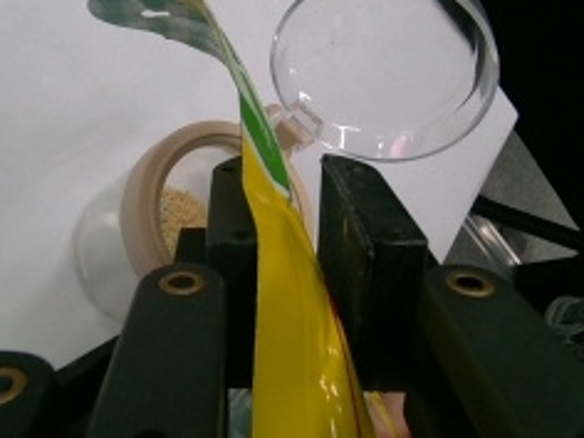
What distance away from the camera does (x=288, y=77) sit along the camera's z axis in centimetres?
20.6

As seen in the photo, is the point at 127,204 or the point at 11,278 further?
the point at 11,278

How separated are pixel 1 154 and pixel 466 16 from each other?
0.691 feet

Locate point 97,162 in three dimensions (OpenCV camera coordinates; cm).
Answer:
(-10.2, -3.0, 27.2)

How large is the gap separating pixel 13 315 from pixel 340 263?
20.0 centimetres

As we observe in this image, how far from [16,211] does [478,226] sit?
1405mm

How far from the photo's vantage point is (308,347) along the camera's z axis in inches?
3.16

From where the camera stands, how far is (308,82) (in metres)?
0.21

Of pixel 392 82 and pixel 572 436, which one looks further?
pixel 392 82

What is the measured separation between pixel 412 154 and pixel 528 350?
15.0 cm

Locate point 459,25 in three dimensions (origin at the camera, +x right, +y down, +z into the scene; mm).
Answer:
(54, -63, 177)

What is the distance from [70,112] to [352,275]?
0.757ft

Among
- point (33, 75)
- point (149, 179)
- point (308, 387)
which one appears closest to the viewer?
point (308, 387)

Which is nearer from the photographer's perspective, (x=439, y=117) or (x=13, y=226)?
(x=439, y=117)

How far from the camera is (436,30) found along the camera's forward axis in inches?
7.14

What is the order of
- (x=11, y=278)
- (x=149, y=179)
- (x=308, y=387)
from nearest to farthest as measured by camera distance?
(x=308, y=387), (x=149, y=179), (x=11, y=278)

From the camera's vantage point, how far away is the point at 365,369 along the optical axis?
0.283ft

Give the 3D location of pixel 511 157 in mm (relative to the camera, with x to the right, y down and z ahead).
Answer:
(626, -181, 1609)

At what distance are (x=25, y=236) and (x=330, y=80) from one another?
0.520ft

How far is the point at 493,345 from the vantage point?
0.07 meters

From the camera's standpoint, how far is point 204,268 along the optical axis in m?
0.08

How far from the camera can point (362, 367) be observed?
0.09 metres

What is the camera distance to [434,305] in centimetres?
7.4
